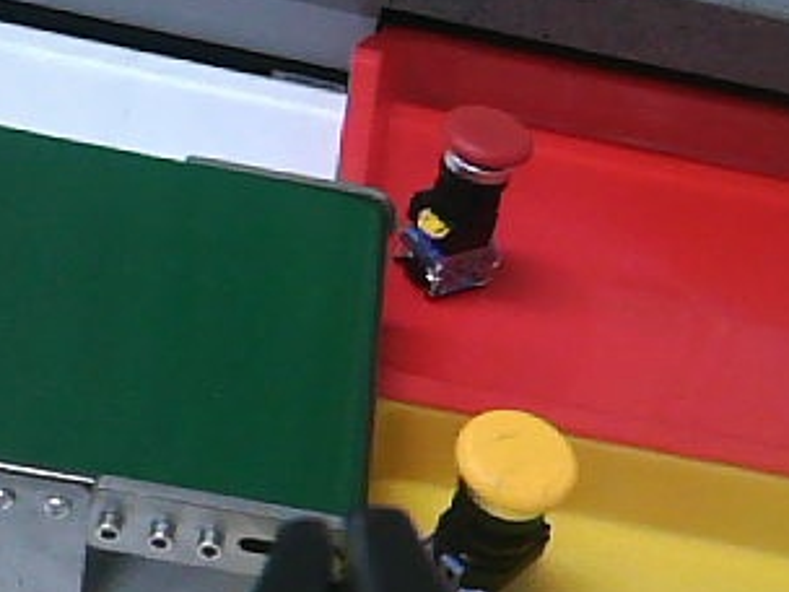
<question>If I flick the yellow-capped button at (517, 466) sideways toward whichever left-or-right border of the image is closest, does it go left or right?</question>
<answer>right</answer>
<question>If the camera swivels sideways, in which direction, right or left, does the red tray at (753, 284) get centred before it is lost?</question>
<answer>right</answer>
